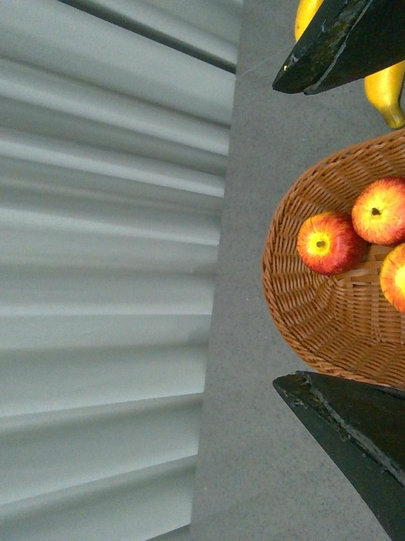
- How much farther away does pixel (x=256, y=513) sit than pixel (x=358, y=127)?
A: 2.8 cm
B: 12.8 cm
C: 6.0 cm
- B
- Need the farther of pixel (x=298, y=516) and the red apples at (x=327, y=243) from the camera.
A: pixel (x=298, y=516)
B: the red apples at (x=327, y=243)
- A
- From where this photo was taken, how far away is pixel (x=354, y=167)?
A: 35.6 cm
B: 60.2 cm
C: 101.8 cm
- A
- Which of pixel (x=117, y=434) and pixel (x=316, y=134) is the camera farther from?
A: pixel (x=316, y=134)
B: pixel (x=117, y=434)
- B
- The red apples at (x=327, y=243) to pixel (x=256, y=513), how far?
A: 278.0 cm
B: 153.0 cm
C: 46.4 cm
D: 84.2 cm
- C
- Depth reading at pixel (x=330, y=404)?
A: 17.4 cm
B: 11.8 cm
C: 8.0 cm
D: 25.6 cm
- C
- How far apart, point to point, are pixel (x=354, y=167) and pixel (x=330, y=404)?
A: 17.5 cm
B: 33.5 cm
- B
